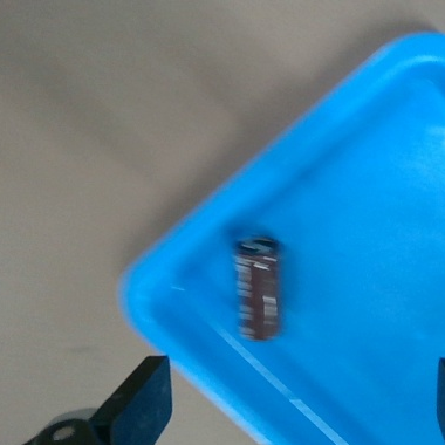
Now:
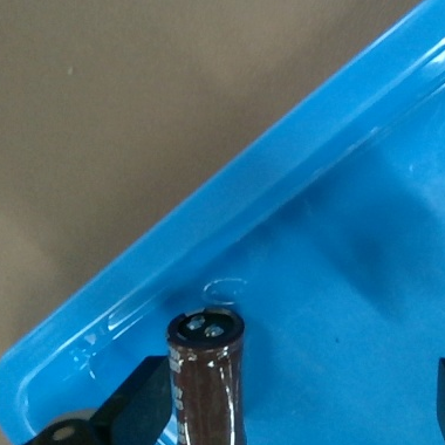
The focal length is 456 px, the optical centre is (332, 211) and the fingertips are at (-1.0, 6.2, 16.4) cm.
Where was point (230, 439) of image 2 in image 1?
[275, 317]
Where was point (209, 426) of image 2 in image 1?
[261, 307]
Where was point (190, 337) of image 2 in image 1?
[248, 252]
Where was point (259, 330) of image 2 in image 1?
[290, 251]
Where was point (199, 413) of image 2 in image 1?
[255, 299]
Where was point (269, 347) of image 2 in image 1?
[296, 262]
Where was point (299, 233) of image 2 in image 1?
[313, 188]
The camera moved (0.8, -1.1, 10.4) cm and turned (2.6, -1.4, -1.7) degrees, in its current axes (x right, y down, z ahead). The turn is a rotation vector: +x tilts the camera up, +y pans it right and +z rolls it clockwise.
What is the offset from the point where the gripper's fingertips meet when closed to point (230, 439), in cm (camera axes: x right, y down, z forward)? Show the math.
In image 1: (275, 317)
Lens distortion: small
Corrected for the turn = (275, 317) rotated by (-2.6, 1.4, 1.7) degrees = (282, 337)
Disparity in y = 337 − 439 = -102 px
Pixels from centre = 337 − 211 = 126 px
Depth = (focal length × move down − pixels from centre × move ahead) / disparity = (456 × (-1.1) − 126 × 10.4) / (-102) = (-501.6 − 1310.4) / (-102) = -1812 / (-102) = 17.8 cm
Right of the camera ≈ -4.0 cm
Down from the camera ≈ 9.1 cm
From the fingertips = (right, down, depth) − fingertips = (-4.0, 9.1, 17.8) − (-1.0, 6.2, 16.4) = (-3.0, 2.9, 1.4) cm
Between the fingers? no
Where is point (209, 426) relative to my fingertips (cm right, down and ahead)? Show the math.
In image 1: (261, 307)
Lens distortion: small
Corrected for the turn = (261, 307) rotated by (-2.6, 1.4, 1.7) degrees = (269, 326)
Disparity in y = 326 − 426 = -100 px
Pixels from centre = 326 − 211 = 115 px
Depth = (focal length × move down − pixels from centre × move ahead) / disparity = (456 × (-1.1) − 115 × 10.4) / (-100) = (-501.6 − 1196) / (-100) = -1697.6 / (-100) = 17.0 cm
Right of the camera = (x − centre x) × depth / focal length = (209 − 332) × 17.0 / 456 = -4.6 cm
Down from the camera = (y − centre y) × depth / focal length = (426 − 211) × 17.0 / 456 = 8.0 cm
From the fingertips = (right, down, depth) − fingertips = (-4.6, 8.0, 17.0) − (-1.0, 6.2, 16.4) = (-3.6, 1.8, 0.6) cm
Between the fingers? no
